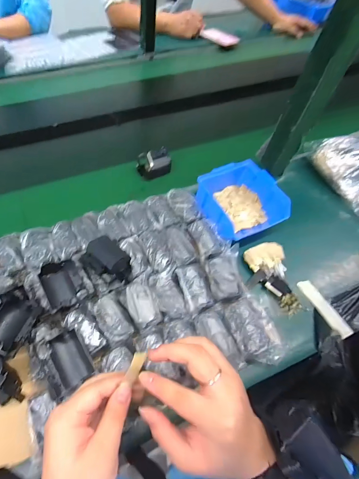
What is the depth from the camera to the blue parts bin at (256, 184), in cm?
49.3
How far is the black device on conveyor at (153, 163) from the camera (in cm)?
57.0
